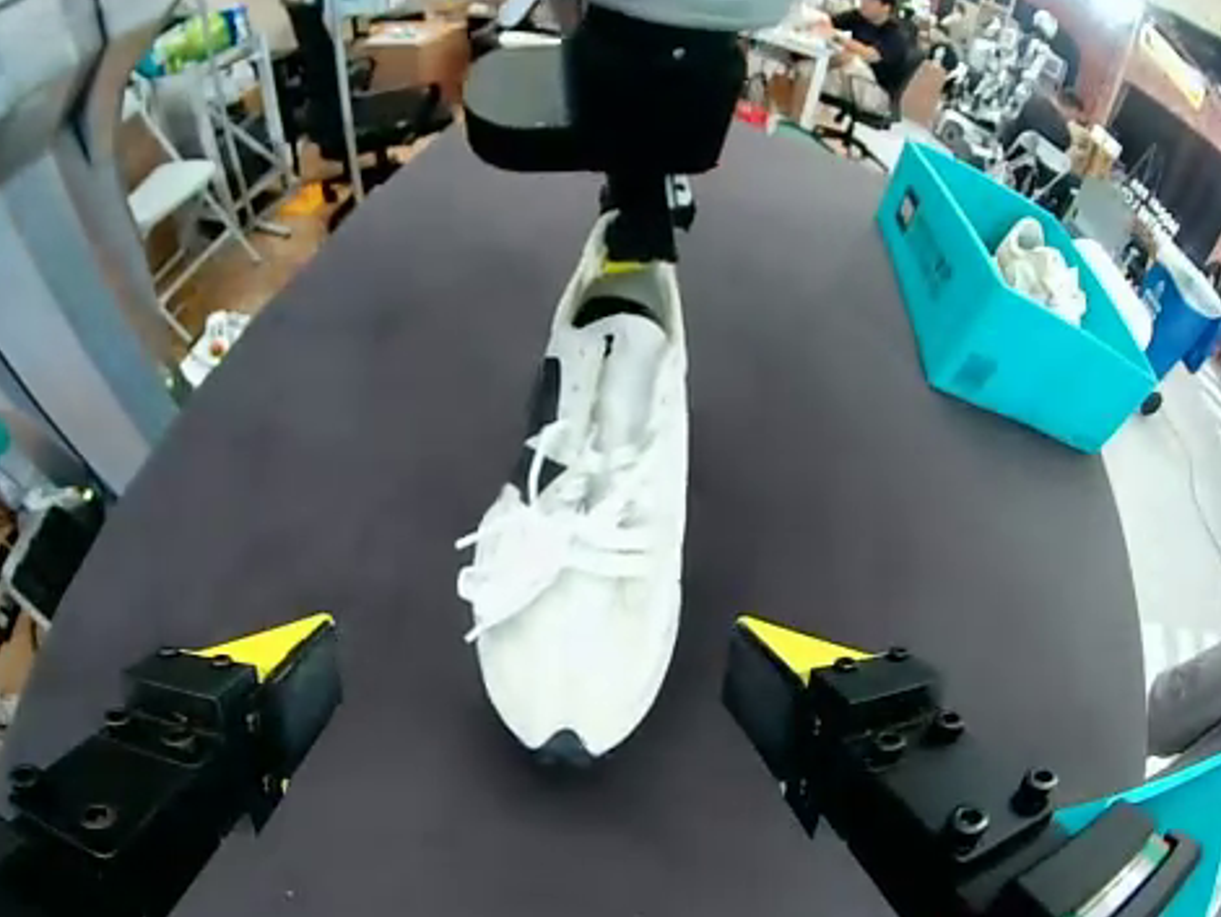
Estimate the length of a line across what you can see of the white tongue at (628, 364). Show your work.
True size ≈ 6.1 cm
Edges: (623, 314), (637, 438)
Apparent size = √((637 − 623)² + (438 − 314)²) = 125 px
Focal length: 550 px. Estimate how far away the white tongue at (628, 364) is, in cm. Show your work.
Depth = focal length × true size ÷ apparent size = 550 × 6.1 ÷ 125 = 26.8 cm
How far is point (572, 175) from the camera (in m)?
0.64
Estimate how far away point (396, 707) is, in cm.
27.5
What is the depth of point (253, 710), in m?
0.07
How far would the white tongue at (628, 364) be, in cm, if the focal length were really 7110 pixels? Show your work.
Depth = focal length × true size ÷ apparent size = 7110 × 6.1 ÷ 125 = 347.0 cm
